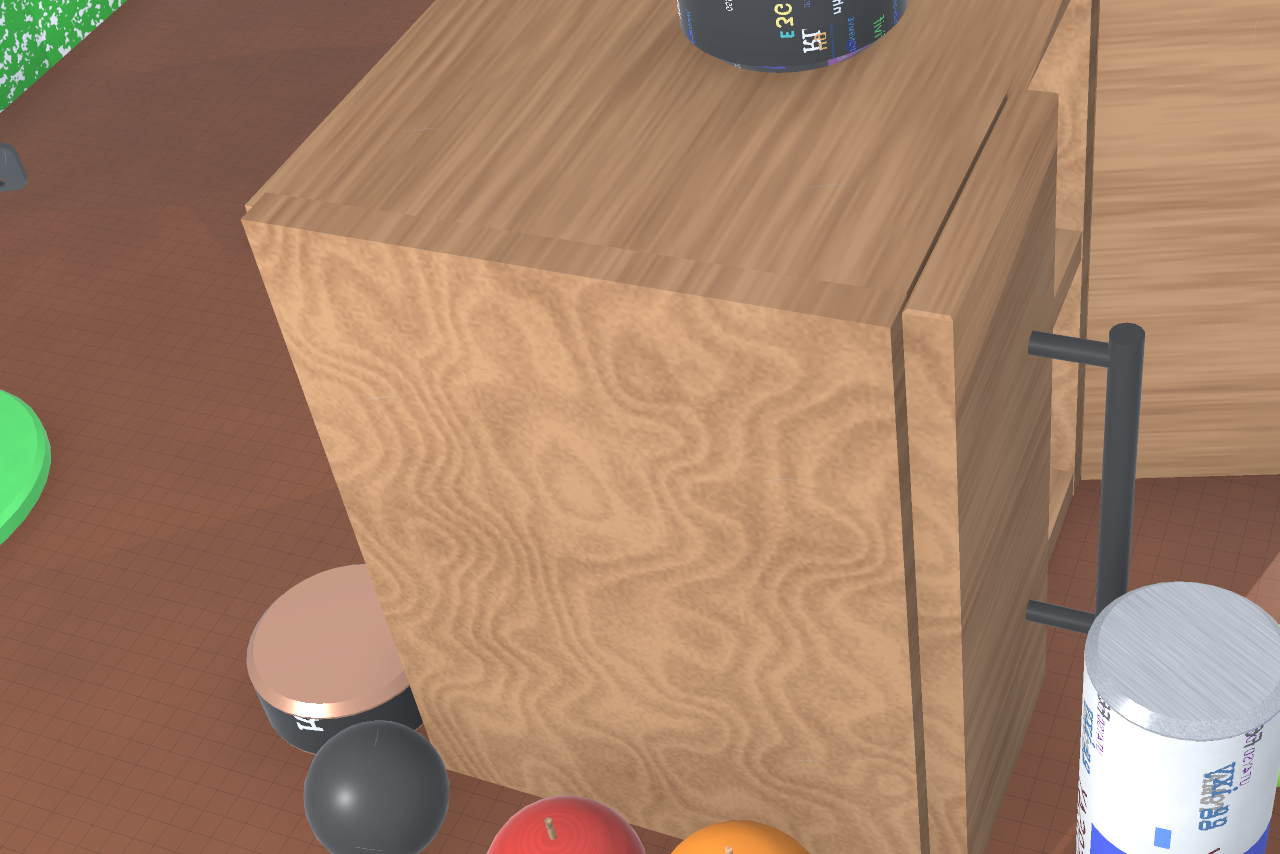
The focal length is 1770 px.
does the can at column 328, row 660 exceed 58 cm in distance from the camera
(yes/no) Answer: yes
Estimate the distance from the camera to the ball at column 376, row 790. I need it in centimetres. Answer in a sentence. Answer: The range from the camera to the ball at column 376, row 790 is 66.8 cm.
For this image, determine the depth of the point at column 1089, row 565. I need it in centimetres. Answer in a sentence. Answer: From the viewpoint of this photo, the point at column 1089, row 565 is 76.6 cm away.
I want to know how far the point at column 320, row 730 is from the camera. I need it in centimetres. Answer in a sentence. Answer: The point at column 320, row 730 appears at a camera distance of 73.0 cm.
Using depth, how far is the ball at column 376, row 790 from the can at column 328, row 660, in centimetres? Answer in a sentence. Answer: The ball at column 376, row 790 and the can at column 328, row 660 sit about 8.9 cm from each other.
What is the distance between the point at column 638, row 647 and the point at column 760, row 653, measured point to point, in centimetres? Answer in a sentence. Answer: In the real scene, the point at column 638, row 647 and the point at column 760, row 653 are separated by 4.9 cm, point to point.
